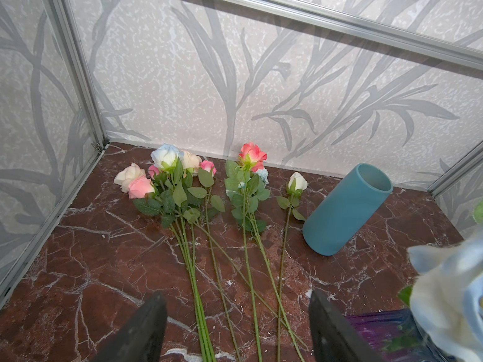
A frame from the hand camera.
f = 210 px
- Where, left or right, would the teal cylinder vase be in a top-bottom flipped copy of the picture?
- Right.
- Rotating the image by a half turn, which half holds the white-blue rose seen at (480, 289), left or right?
- Left.
- Which direction should the teal cylinder vase be pushed, away from the camera or toward the camera, so it ends up the same distance from the lens as the white-blue rose seen at (480, 289)?
- Toward the camera.
- Comparing closeness to the camera, which of these claims is a mistake: the white-blue rose seen at (480, 289) is nearer or the teal cylinder vase is nearer?
- The teal cylinder vase is nearer.
